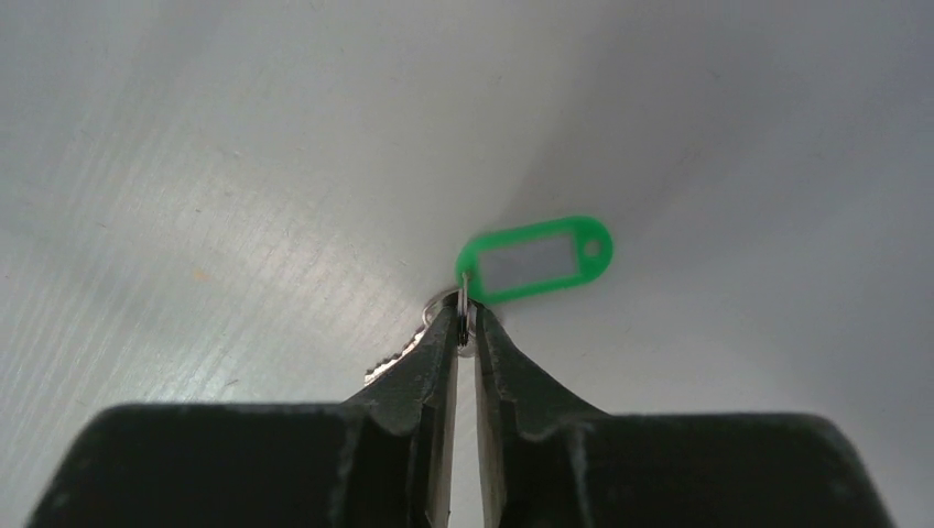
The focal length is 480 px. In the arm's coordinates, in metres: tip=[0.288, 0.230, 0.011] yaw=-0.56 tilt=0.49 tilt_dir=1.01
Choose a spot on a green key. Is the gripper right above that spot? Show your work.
Green key: at (534, 259)
Spot straight below the gripper: (465, 311)
Offset right in the picture ≈ 0.022 m
Offset up in the picture ≈ 0.018 m
Picture right, in the arm's axes = (cos(yaw), sin(yaw)) = (cos(-0.56), sin(-0.56)) = (0.847, -0.531)
Picture up, in the arm's axes = (-sin(yaw), cos(yaw)) = (0.531, 0.847)
Move = offset right × picture right + offset up × picture up = 0.022 × (0.847, -0.531) + 0.018 × (0.531, 0.847) = (0.028, 0.004) m
Goal = tip + move = (0.288, 0.230) + (0.028, 0.004) = (0.316, 0.234) m
Length of the move = √(0.028² + 0.004²) = 0.028 m
Lined up (within 0.02 m)? 0.028 ≥ 0.02, so no
